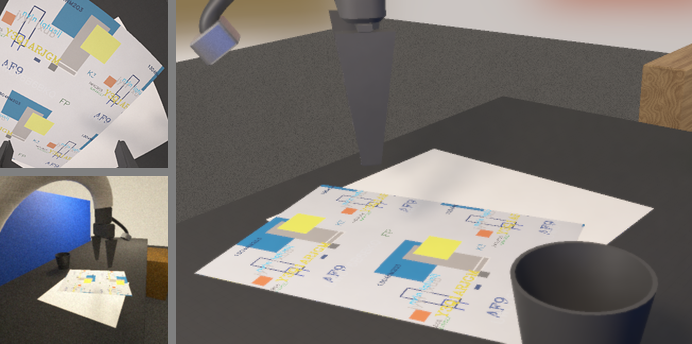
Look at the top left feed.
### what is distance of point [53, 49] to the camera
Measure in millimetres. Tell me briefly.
Point [53, 49] lies at roughly 182 millimetres from the camera.

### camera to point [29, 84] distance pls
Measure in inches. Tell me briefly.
The camera sees point [29, 84] at a depth of 7.8 inches.

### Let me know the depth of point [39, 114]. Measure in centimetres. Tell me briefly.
The distance between the lens and point [39, 114] is 22.3 centimetres.

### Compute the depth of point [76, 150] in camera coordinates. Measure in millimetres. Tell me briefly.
The distance between the lens and point [76, 150] is 269 millimetres.

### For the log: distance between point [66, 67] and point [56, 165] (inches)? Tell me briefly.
A straight line from point [66, 67] to point [56, 165] would be 8.1 inches long.

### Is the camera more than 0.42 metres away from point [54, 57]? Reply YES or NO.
NO

